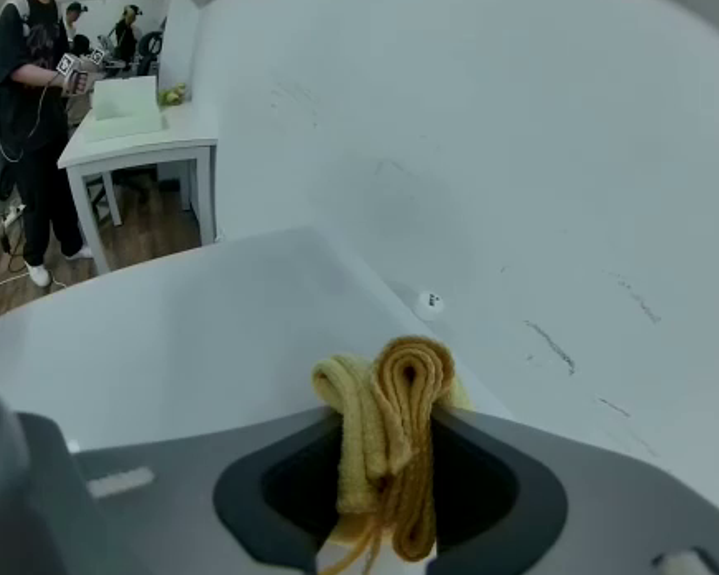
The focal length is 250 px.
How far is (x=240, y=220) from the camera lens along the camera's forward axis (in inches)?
33.71

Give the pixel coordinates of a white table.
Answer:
[134, 137]

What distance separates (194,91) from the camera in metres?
1.170

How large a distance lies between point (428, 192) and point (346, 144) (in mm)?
175

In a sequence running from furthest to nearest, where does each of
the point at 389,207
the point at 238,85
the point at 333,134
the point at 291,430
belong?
the point at 238,85 → the point at 333,134 → the point at 389,207 → the point at 291,430

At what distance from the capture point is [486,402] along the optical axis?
296 mm

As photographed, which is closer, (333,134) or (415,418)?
(415,418)

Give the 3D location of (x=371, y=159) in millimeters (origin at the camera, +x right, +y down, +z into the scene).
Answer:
(14, -186, 340)

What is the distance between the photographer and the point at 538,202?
0.648ft

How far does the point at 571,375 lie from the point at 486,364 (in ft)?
0.341

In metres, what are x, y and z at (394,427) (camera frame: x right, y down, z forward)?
(0.012, 0.053, 0.087)

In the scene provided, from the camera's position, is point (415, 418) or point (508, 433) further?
point (415, 418)

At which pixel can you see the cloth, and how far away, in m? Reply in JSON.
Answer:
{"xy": [387, 433], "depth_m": 0.087}

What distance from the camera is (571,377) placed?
20.8cm

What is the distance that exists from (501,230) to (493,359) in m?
0.160

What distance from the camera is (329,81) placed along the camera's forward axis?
1.171ft

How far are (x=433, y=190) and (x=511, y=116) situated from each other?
12.0 cm

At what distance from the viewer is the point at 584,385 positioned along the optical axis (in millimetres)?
198

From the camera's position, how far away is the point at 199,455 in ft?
0.183
